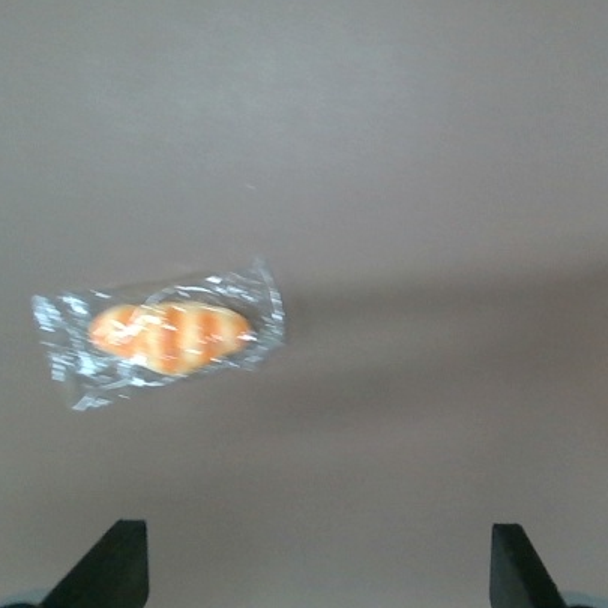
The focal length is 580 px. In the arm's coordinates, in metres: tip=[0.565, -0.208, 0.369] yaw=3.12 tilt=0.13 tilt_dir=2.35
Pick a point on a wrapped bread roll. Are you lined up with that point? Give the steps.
Wrapped bread roll: pixel (159, 337)
Spot straight below the gripper: (302, 270)
Error right in the image ≈ -0.120 m
Error up in the image ≈ -0.045 m
Image right, in the arm's axes = (cos(yaw), sin(yaw)) = (cos(3.12), sin(3.12)) = (-1.000, 0.022)
Image up, in the arm's axes = (-sin(yaw), cos(yaw)) = (-0.022, -1.000)
Move = error right × image right + error up × image up = -0.120 × (-1.000, 0.022) + (-0.045) × (-0.022, -1.000) = (0.121, 0.042) m
Goal = tip + move = (0.565, -0.208) + (0.121, 0.042) = (0.686, -0.166) m
Distance to move = √(0.121² + 0.042²) = 0.128 m
Lined up (within 0.02 m)? 0.128 ≥ 0.02, so no
